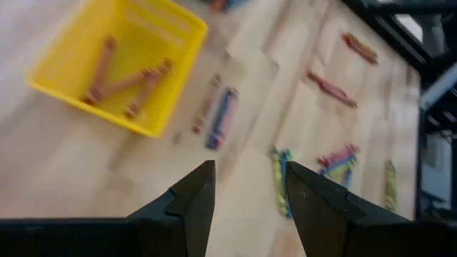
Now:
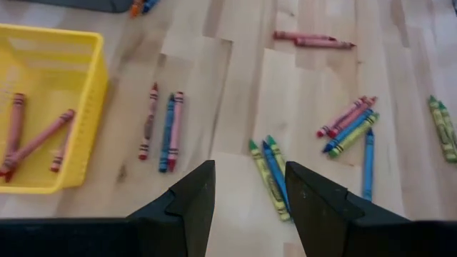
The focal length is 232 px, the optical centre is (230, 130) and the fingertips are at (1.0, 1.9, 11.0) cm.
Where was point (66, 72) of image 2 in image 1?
[151, 34]
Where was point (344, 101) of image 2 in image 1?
[339, 142]
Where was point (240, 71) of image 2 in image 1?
[279, 91]
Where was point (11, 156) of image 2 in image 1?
[97, 88]
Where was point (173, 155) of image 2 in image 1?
[220, 138]
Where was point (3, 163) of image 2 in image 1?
[91, 91]
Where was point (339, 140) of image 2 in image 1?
[329, 169]
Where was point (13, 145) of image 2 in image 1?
[98, 79]
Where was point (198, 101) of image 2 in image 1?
[245, 102]
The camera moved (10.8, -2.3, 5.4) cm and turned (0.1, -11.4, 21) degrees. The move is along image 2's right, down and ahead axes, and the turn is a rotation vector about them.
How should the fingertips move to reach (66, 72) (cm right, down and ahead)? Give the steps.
Match in image 1: (151, 34)
Lens distortion: small
Without the rotation = (151, 34) rotated by (-0.1, 11.4, -21) degrees = (172, 65)
Shift in x = 172 − 66 = 106 px
Pixels from centre = 172 − 230 = -58 px
Depth = (focal length × move right − pixels from centre × move ahead) ÷ shift = (232 × 10.8 − (-58) × 5.4) ÷ 106 = (2505.6 − (-313.2)) ÷ 106 = 2818.8 ÷ 106 = 26.6 cm
Right of the camera ≈ -19.1 cm
Down from the camera ≈ -6.8 cm
Offset = (right, down, depth) − fingertips = (-19.1, -6.8, 26.6) − (1.0, 1.9, 11.0) = (-20.1, -8.7, 15.6) cm
Would the fingertips close on that exact spot? no
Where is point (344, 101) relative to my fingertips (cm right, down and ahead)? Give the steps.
Match in image 1: (339, 142)
Lens distortion: small
Without the rotation = (339, 142) rotated by (-0.1, 11.4, -21) degrees = (398, 90)
Shift in x = 398 − 344 = 54 px
Pixels from centre = 398 − 230 = 168 px
Depth = (focal length × move right − pixels from centre × move ahead) ÷ shift = (232 × 10.8 − 168 × 5.4) ÷ 54 = (2505.6 − 907.2) ÷ 54 = 1598.4 ÷ 54 = 29.6 cm
Right of the camera = (x − centre x) × depth ÷ focal length = (344 − 230) × 29.6 ÷ 232 = 14.5 cm
Down from the camera = (y − centre y) × depth ÷ focal length = (101 − 130) × 29.6 ÷ 232 = -3.7 cm
Offset = (right, down, depth) − fingertips = (14.5, -3.7, 29.6) − (1.0, 1.9, 11.0) = (13.5, -5.6, 18.6) cm
Would the fingertips close on that exact spot? no
